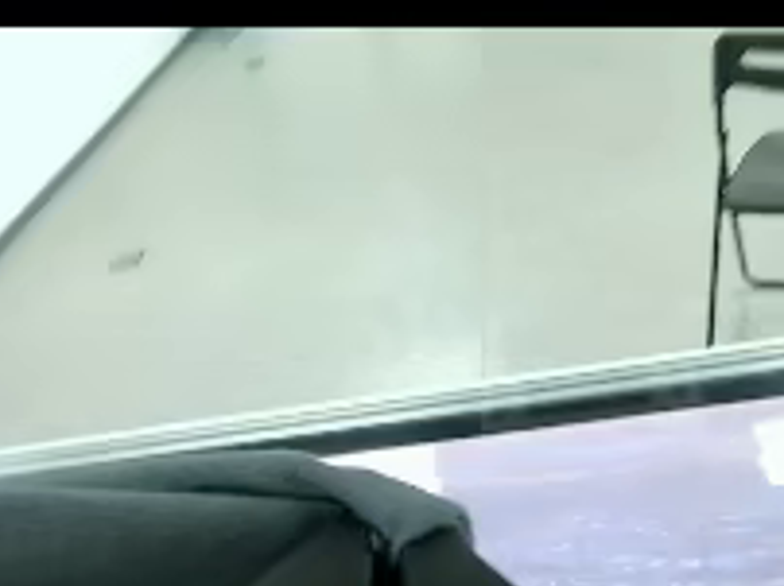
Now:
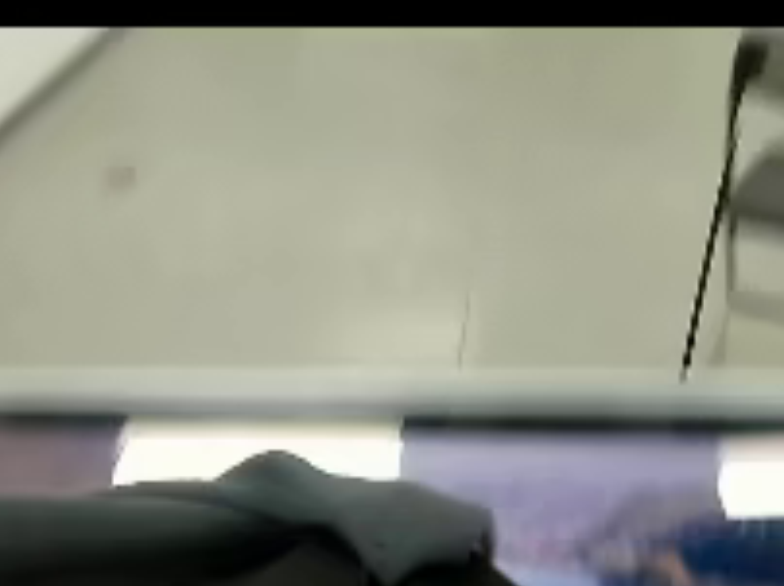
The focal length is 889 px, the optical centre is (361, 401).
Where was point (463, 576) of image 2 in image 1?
on the gripper
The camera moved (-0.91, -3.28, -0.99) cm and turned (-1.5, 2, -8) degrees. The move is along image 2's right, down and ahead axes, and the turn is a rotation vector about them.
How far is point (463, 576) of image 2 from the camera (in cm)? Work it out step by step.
In image 1: it moves with the camera, so can't triangulate
Estimated depth ≈ 12.7 cm
